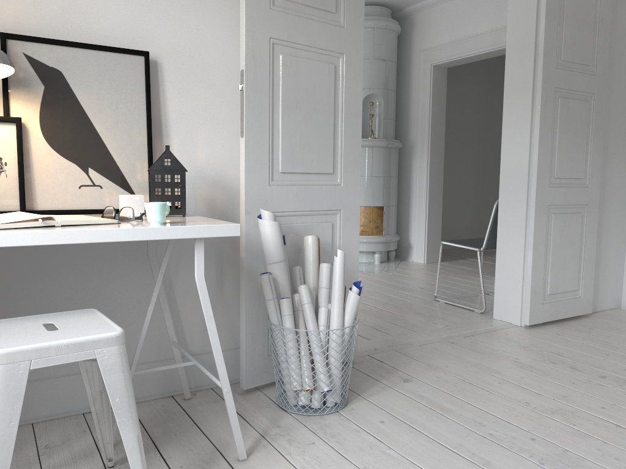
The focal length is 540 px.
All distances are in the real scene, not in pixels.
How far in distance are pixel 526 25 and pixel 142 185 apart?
2.56m

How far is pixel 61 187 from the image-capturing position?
1922mm

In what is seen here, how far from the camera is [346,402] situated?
2.24 meters

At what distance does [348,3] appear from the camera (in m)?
2.48

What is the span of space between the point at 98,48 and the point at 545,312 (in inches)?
116

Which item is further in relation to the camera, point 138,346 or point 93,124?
point 93,124

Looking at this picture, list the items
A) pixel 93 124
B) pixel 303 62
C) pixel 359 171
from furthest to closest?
pixel 359 171, pixel 303 62, pixel 93 124

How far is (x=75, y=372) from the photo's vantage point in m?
2.08

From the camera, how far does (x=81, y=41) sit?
1.99 metres

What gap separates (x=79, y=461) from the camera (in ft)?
5.73

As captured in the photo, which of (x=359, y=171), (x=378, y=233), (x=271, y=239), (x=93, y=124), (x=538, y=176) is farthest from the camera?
(x=378, y=233)

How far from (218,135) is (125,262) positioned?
65 centimetres

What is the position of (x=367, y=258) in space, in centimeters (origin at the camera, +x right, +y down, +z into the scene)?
(60, 28, 594)

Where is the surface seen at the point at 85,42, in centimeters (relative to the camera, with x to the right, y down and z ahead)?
(-84, -70, 199)

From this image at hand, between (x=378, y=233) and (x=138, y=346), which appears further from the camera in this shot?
(x=378, y=233)

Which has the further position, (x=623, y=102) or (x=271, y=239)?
(x=623, y=102)

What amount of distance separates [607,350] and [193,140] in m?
2.45

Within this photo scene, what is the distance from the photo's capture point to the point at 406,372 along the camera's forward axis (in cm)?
260

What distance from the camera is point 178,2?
7.07 ft

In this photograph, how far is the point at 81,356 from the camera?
1.30 m

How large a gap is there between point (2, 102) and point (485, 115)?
21.6 ft

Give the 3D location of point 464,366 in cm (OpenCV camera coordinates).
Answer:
(75, 66, 268)

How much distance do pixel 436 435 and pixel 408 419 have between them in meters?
0.15
